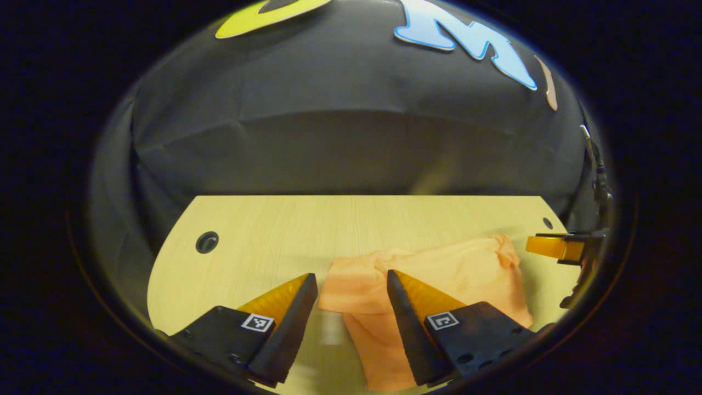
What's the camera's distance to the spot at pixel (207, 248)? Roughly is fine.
Maybe 0.28 m.
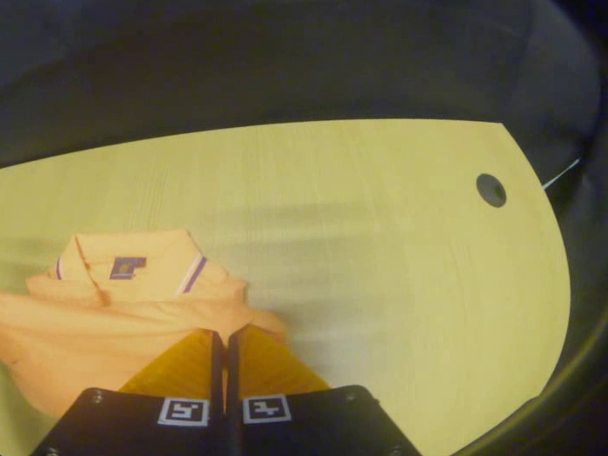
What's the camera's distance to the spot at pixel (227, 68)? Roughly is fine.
Maybe 0.28 m.
